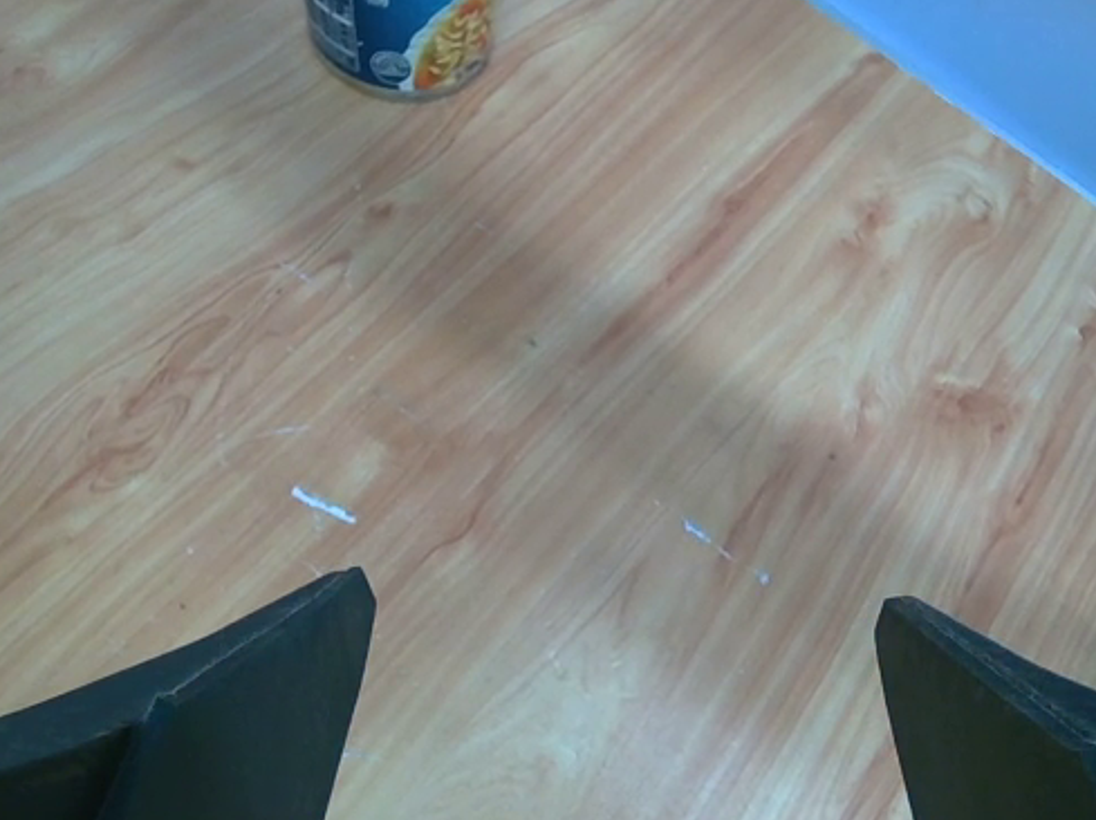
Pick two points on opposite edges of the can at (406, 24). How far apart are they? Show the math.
Real size ≈ 8.0 cm
Endpoints: (308, 24), (491, 24)
Apparent size = 491 − 308 = 183 px
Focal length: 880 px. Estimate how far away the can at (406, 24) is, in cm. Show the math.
Depth = focal length × real size / apparent size = 880 × 8.0 / 183 = 38.5 cm
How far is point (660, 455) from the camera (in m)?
0.359
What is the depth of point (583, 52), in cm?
42.9
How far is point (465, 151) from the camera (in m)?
0.394
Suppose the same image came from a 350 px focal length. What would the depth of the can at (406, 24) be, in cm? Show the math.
Depth = focal length × real size / apparent size = 350 × 8.0 / 183 = 15.3 cm
